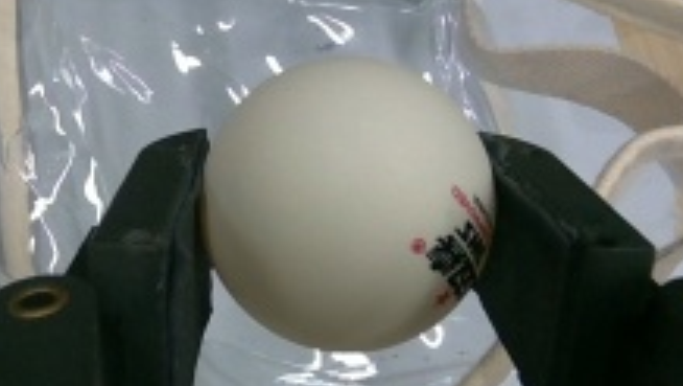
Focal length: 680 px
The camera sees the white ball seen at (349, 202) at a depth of 7.9cm.
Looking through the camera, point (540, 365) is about 8.1cm away.
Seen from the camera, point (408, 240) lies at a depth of 8.0cm.
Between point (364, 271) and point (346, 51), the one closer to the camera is point (364, 271).
